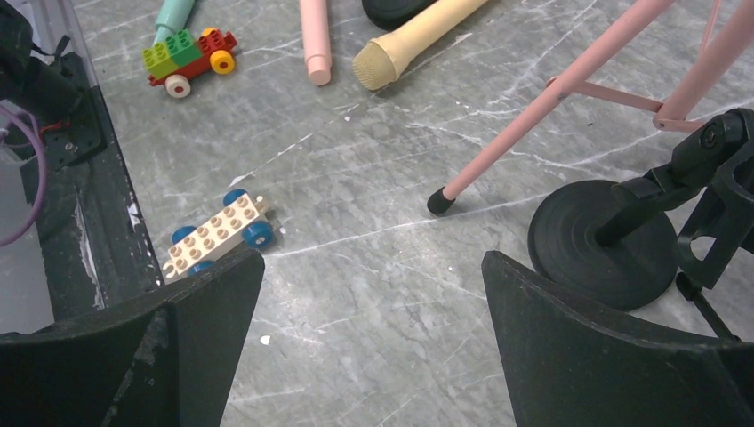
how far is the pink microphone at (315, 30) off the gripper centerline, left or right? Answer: 3.0 inches left
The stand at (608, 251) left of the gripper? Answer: no
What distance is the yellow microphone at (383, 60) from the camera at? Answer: 15.8 inches
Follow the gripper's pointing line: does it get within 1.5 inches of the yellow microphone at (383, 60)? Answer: no
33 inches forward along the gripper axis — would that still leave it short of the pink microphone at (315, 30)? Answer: no
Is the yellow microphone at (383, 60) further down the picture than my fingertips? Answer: no
